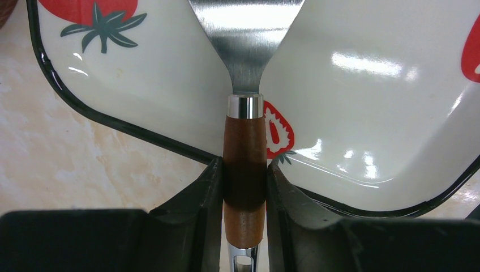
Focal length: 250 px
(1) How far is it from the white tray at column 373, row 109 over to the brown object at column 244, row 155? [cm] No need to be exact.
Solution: 8
